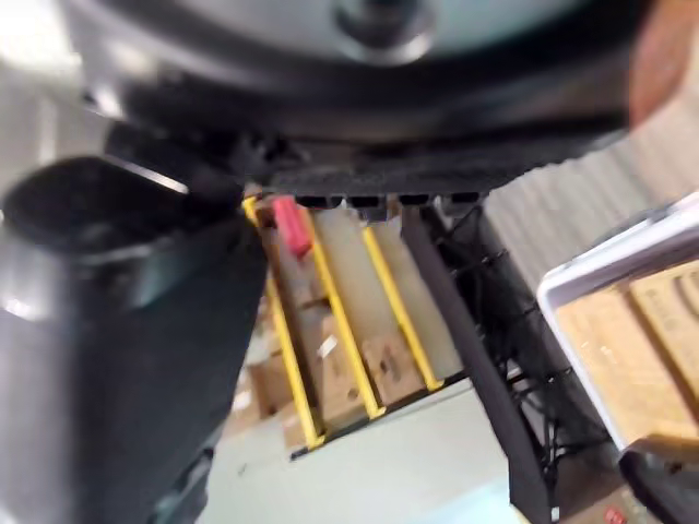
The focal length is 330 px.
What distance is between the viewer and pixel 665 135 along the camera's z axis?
80.8cm

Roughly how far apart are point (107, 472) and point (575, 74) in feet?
0.308

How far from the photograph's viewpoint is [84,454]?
5.0 cm

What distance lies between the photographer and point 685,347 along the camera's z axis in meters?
0.335

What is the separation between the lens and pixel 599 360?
1.556 feet

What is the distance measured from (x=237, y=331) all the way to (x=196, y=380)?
0.039ft

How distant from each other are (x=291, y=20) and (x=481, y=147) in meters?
0.035

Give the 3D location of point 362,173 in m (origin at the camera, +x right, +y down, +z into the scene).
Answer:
(0.001, -0.019, 0.066)

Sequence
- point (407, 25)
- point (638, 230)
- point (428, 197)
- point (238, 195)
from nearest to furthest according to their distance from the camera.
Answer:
point (407, 25), point (238, 195), point (428, 197), point (638, 230)

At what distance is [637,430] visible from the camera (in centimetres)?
44.0

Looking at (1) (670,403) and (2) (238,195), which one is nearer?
(2) (238,195)

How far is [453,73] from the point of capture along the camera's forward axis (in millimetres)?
45

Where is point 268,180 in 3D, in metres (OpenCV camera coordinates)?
(-0.017, -0.017, 0.064)

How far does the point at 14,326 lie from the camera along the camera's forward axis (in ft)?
0.140

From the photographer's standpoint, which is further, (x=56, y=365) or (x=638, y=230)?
(x=638, y=230)

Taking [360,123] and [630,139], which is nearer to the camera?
[360,123]

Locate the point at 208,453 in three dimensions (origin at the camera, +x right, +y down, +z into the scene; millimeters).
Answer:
(-33, 41, 74)

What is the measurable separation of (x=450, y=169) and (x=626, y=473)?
58.3 cm

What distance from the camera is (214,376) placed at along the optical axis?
67mm

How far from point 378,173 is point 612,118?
0.039 meters

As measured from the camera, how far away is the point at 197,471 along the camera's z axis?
72 millimetres

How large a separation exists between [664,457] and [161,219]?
539 millimetres

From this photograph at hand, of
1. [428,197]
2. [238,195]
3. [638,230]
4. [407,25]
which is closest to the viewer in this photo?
[407,25]
